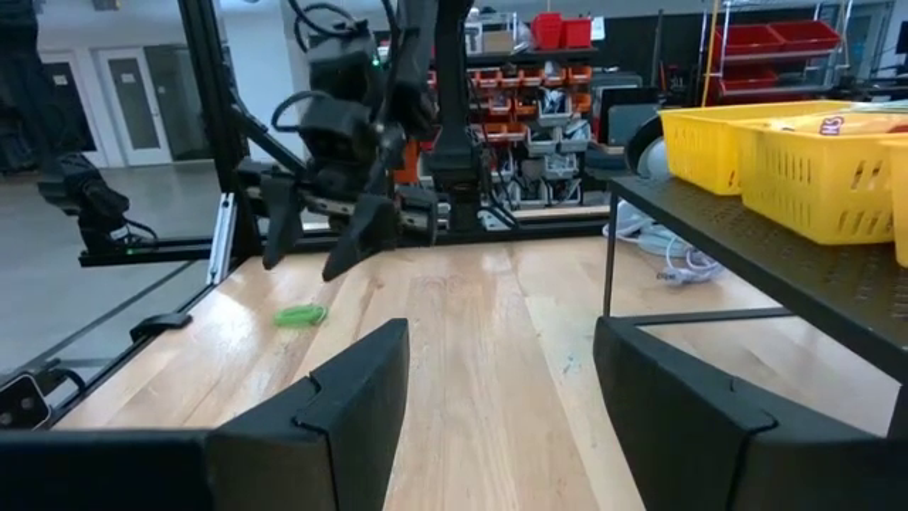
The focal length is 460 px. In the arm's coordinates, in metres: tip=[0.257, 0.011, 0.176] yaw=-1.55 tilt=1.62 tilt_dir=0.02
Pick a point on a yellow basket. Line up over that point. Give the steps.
Yellow basket: at (815, 176)
Spot straight below the gripper: below the image
Gap right in the image ~ 0.172 m
Gap up in the image ~ 0.131 m
Image right, in the arm's axes = (cos(yaw), sin(yaw)) = (cos(-1.55), sin(-1.55)) = (0.021, -1.000)
Image up, in the arm's axes = (-sin(yaw), cos(yaw)) = (1.000, 0.021)
Move = gap right * image right + gap up * image up = 0.172 * (0.021, -1.000) + 0.131 * (1.000, 0.021) = (0.135, -0.169) m
Target = tip + move = (0.257, 0.011) + (0.135, -0.169) = (0.392, -0.158) m
Length of the move = sqrt(0.135**2 + (-0.169)**2) = 0.216 m
Lined up before moving (within 0.02 m)? 0.216 >= 0.02, so no
